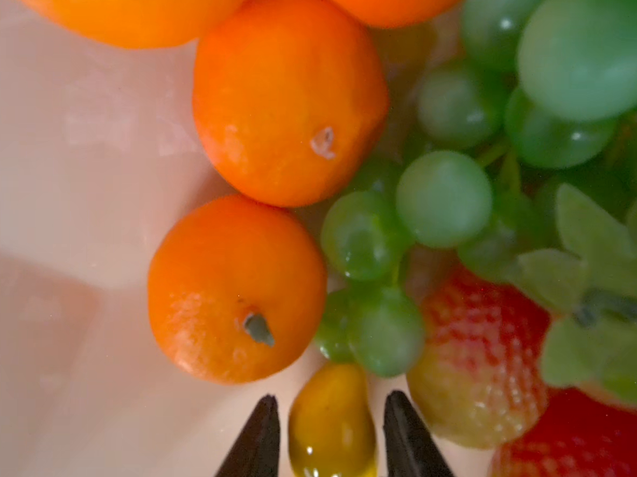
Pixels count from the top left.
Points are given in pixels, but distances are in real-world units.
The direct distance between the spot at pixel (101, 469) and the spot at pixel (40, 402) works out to 2.3cm.
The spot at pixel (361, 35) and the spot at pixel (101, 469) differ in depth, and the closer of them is the spot at pixel (361, 35).
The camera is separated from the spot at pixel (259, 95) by 6.7cm.
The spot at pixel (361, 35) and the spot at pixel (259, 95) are 2.4cm apart.
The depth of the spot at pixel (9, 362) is 8.7cm.
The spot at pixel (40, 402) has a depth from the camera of 9.2cm.
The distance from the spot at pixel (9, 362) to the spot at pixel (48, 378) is 0.9cm.
